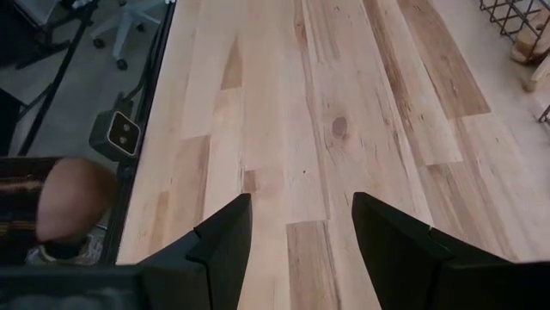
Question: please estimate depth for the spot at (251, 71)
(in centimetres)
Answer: From the viewpoint of this photo, the spot at (251, 71) is 38.2 cm away.

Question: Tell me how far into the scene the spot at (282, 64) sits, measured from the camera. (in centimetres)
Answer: From the lens, the spot at (282, 64) is about 37.6 cm away.

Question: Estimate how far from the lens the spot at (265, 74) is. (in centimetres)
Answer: Seen from the camera, the spot at (265, 74) lies at a depth of 37.3 cm.

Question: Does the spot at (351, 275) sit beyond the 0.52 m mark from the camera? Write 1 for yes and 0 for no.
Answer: 0

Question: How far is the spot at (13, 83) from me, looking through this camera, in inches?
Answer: In this image, the depth of the spot at (13, 83) is roughly 81.3 in.

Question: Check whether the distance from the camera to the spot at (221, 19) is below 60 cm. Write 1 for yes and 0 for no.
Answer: 1

